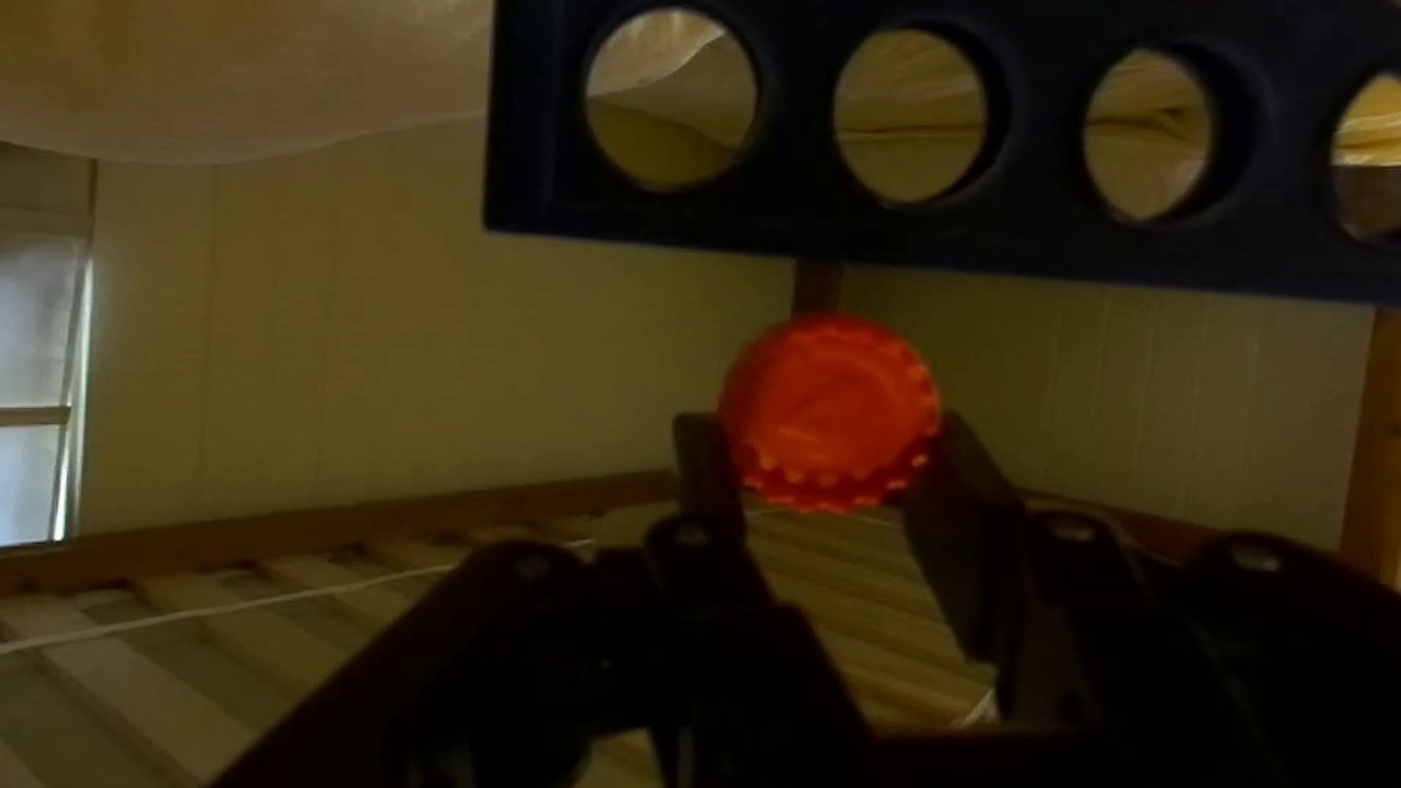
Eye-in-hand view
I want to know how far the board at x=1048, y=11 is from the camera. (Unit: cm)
I'd estimate 14.6 cm.
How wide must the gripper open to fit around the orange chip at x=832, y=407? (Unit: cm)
About 3.3 cm, judging by the image.
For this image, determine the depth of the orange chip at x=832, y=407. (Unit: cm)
I'd estimate 16.0 cm.
